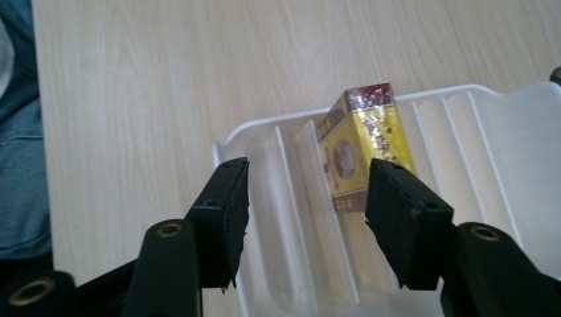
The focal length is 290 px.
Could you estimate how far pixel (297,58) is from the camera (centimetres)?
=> Roughly 27.5 cm.
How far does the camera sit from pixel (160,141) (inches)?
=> Roughly 9.6 in.
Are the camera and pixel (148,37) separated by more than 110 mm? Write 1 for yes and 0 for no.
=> 1
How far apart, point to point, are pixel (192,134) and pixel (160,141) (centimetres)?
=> Roughly 2.7 cm.
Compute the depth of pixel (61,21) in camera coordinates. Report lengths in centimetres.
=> Roughly 25.5 cm.
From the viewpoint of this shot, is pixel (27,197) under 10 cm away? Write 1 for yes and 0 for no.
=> 0
